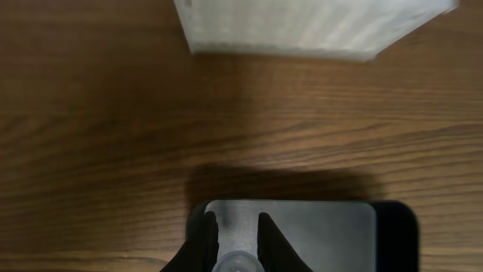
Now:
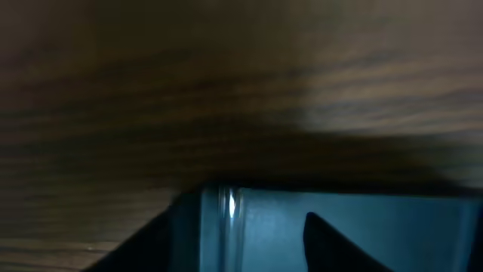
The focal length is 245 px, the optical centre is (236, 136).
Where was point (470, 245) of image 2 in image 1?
[376, 239]
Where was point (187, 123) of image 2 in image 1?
[193, 166]
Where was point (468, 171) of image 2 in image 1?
[368, 190]
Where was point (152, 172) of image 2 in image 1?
[171, 199]
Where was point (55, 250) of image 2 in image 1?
[99, 258]
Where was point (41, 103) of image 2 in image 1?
[101, 156]
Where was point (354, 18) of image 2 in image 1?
[290, 103]
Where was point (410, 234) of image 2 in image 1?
[339, 234]
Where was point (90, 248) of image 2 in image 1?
[124, 255]
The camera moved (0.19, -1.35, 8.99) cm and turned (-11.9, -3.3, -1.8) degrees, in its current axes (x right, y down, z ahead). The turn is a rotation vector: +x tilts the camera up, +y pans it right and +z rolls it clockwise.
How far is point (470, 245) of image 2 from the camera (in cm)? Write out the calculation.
Same point in image 1: (376, 239)
Lens distortion: small
Without the rotation = (376, 239) rotated by (11.9, 3.3, 1.8) degrees = (383, 190)
Parallax in x = 383 - 470 = -87 px
Pixels from centre = 383 - 236 = 147 px
Depth = (focal length * move right - pixels from centre * move ahead) / parallax = (245 * 0.19 - 147 * 8.99) / (-87) = (46.55 - 1321.53) / (-87) = -1274.98 / (-87) = 14.7 cm
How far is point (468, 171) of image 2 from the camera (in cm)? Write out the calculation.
Same point in image 1: (368, 190)
Lens distortion: small
Without the rotation = (368, 190) rotated by (11.9, 3.3, 1.8) degrees = (382, 144)
Parallax in x = 382 - 468 = -86 px
Pixels from centre = 382 - 236 = 146 px
Depth = (focal length * move right - pixels from centre * move ahead) / parallax = (245 * 0.19 - 146 * 8.99) / (-86) = (46.55 - 1312.54) / (-86) = -1265.99 / (-86) = 14.7 cm
